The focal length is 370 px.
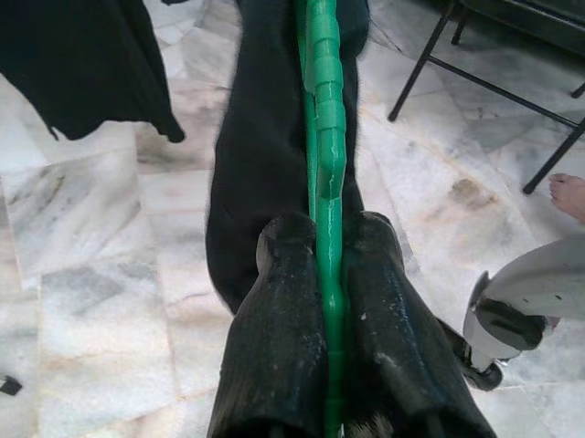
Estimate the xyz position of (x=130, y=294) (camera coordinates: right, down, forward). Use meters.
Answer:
(-0.357, 0.159, 0.800)

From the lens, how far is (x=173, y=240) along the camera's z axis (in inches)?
33.77

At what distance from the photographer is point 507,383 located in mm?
755

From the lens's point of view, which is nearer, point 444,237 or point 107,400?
point 107,400

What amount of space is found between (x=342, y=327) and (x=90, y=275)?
88.2 cm

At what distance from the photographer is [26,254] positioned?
0.83m

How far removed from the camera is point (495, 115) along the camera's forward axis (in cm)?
104.8

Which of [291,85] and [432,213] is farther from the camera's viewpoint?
[432,213]

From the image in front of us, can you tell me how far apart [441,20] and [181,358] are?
0.98 meters

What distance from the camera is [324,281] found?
0.240 feet

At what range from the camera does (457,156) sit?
98.5cm

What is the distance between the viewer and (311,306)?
0.202 feet

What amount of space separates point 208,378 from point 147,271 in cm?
27.2

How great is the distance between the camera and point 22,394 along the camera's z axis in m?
0.71

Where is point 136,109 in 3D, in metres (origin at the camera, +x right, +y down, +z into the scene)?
(-0.335, -0.242, 0.778)

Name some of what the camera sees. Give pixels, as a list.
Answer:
- green hanger [327, 182]

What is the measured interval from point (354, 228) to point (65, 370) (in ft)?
2.79

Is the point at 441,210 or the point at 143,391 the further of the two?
the point at 441,210
